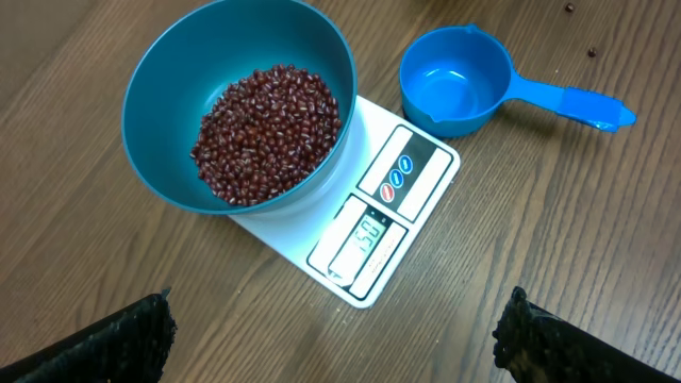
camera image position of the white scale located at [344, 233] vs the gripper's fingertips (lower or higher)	higher
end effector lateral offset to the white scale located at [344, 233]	right: 2 millimeters
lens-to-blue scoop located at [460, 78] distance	314 millimeters
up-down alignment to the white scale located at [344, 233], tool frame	down: 79 millimeters
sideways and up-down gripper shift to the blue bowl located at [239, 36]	left: 84 millimeters / up: 63 millimeters
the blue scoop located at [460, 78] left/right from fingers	right: 108 millimeters
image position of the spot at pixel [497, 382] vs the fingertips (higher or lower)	lower
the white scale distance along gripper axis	164 millimeters
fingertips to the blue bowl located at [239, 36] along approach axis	239 millimeters
